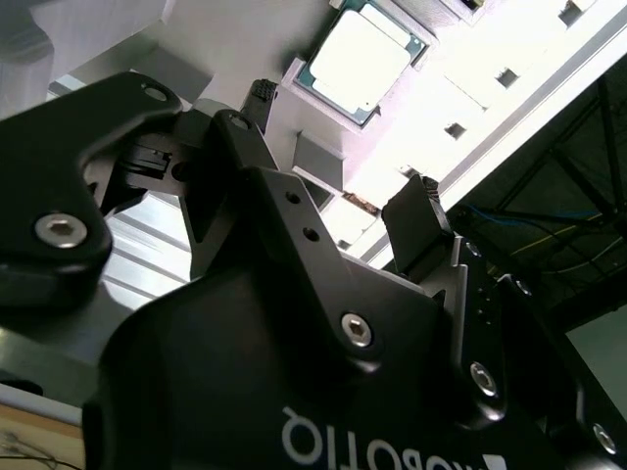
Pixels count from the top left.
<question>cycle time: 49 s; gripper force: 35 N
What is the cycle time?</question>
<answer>The cycle time is 49 seconds.</answer>
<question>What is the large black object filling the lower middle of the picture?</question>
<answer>It is a robot gripper.</answer>
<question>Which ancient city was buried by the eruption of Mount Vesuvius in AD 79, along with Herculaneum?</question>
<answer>Pompeii was buried by that eruption.</answer>
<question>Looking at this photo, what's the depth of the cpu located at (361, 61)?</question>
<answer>Along the camera's viewing axis, the cpu located at (361, 61) is 20.4 cm out.</answer>
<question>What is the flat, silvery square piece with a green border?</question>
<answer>A computer processor (CPU)</answer>
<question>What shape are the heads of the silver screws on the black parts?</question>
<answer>Round</answer>
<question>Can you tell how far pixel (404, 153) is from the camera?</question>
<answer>The camera sees pixel (404, 153) at a depth of 25.9 cm.</answer>
